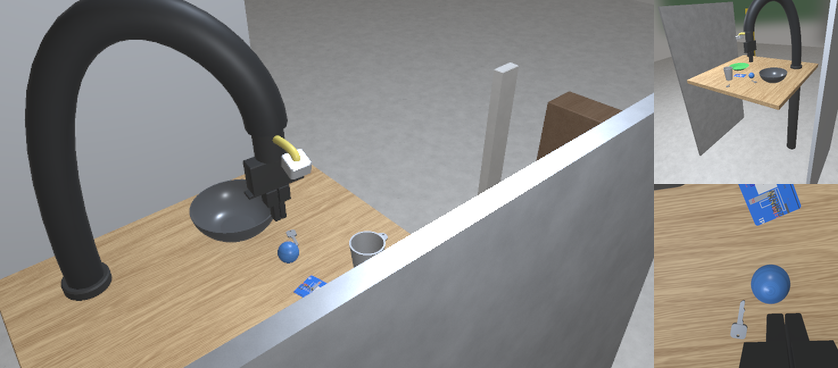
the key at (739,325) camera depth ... 296 mm
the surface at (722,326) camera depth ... 303 mm
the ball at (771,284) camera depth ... 235 mm
